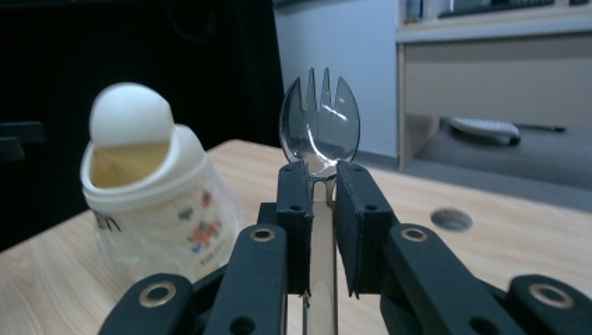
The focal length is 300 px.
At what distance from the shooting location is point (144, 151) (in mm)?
317

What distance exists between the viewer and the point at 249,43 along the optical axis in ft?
4.708

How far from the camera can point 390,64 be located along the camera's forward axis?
1.445m

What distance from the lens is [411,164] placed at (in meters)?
1.688

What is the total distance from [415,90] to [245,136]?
921 millimetres

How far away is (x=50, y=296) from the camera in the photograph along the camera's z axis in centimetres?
38.4

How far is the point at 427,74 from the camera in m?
1.384

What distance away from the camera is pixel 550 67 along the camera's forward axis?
1092mm

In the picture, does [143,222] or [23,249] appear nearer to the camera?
[143,222]

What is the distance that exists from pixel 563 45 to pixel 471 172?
2.140 feet

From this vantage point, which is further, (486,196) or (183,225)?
(486,196)

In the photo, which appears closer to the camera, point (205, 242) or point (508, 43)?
point (205, 242)

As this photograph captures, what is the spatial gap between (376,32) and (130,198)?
1.414m

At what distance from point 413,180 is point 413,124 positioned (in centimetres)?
126.5

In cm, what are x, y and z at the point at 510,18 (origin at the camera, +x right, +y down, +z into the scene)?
(81.2, -56.1, 113.8)

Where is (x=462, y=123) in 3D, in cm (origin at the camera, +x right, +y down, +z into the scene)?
(99.3, -25.9, 179.2)

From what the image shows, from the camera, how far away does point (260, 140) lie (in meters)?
1.646

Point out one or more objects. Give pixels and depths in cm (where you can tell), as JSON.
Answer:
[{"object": "bin", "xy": [150, 203], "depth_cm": 29.7}, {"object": "shiny spork", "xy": [320, 126]}]
